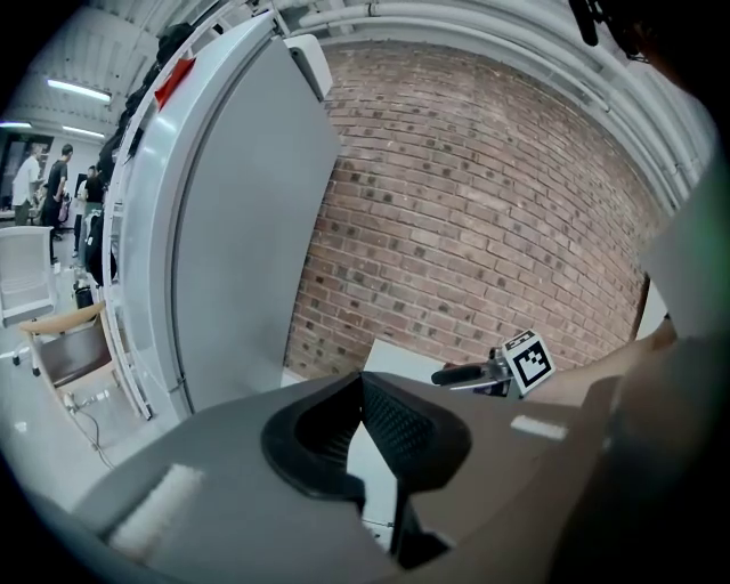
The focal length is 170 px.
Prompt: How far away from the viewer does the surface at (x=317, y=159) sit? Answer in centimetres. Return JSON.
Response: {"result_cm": 50.4}

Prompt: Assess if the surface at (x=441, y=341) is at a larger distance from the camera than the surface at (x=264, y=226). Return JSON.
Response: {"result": true}

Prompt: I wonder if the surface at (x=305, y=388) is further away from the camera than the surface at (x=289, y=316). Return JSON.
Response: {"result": false}

